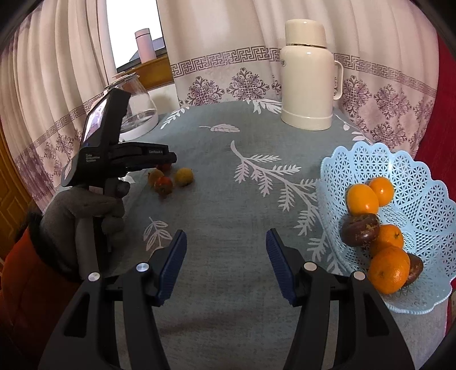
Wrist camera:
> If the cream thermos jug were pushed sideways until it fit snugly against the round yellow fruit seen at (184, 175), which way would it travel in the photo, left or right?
left
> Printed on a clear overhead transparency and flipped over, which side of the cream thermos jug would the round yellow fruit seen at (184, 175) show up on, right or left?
right
